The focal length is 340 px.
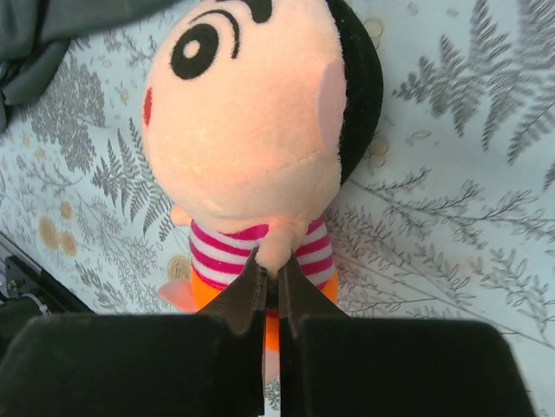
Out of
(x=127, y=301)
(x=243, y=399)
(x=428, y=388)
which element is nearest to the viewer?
(x=428, y=388)

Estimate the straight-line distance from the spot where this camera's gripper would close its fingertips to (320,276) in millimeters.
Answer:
24

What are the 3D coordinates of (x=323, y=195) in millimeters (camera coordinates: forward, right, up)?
(134, 18, 7)

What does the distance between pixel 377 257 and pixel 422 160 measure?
61 mm

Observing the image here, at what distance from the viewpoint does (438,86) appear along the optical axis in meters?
0.166

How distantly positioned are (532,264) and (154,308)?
29.3 cm

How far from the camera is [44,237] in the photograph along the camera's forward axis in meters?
0.399

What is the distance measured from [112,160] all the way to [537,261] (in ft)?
1.037

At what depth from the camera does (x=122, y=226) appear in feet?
1.041

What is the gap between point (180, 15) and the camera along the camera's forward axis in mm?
234

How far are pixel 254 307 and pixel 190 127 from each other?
0.066 m

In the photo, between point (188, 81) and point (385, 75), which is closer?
point (188, 81)

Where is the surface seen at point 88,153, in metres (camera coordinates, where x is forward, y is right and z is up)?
(0.320, -0.180, 0.056)

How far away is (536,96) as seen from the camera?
14.8 centimetres

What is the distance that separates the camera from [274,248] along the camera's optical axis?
12.6cm

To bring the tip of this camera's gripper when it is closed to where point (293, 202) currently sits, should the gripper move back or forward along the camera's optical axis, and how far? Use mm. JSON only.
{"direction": "back", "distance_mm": 21}

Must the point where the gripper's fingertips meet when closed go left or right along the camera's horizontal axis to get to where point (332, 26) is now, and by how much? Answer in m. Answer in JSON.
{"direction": "right", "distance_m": 0.019}

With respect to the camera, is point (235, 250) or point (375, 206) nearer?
point (235, 250)

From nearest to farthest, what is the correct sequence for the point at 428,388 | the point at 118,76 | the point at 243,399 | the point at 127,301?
the point at 428,388, the point at 243,399, the point at 118,76, the point at 127,301

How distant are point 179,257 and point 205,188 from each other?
181 mm

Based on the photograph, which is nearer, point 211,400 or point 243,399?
point 211,400

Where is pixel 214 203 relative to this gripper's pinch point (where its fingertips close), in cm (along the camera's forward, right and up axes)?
(-2.4, -2.2, 2.2)

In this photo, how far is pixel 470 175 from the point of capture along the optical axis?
0.548 feet

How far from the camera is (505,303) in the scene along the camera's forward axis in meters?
0.171

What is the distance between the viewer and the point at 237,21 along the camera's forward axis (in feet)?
0.364

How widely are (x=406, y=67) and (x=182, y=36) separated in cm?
11.2

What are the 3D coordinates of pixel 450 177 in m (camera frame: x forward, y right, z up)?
(0.172, 0.088, 0.018)
